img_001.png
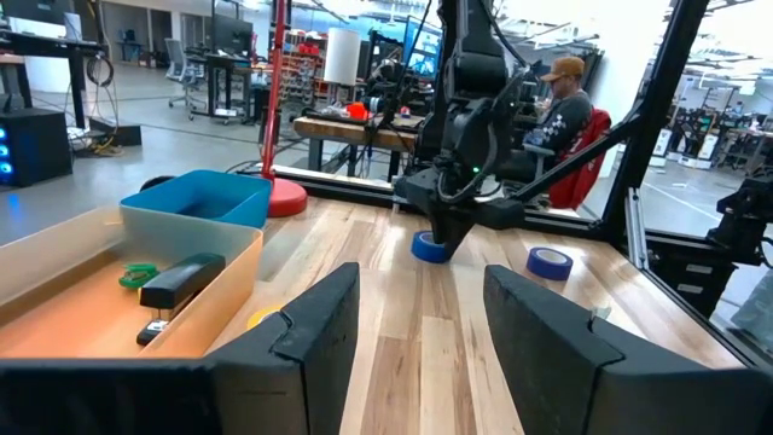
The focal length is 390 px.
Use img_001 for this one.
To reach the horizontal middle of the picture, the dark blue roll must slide left.
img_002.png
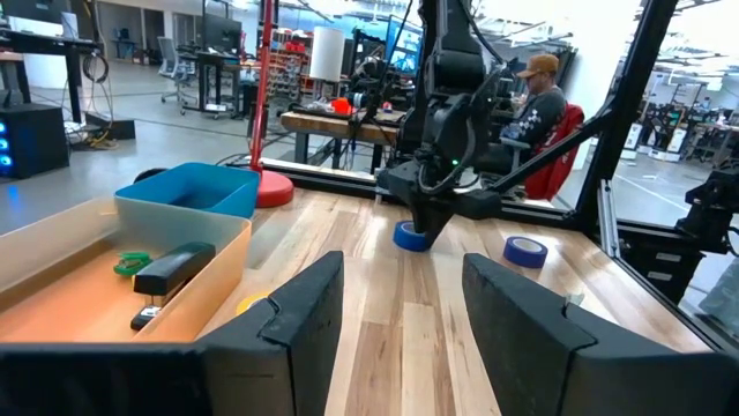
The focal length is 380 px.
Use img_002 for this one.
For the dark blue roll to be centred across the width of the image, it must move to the left.
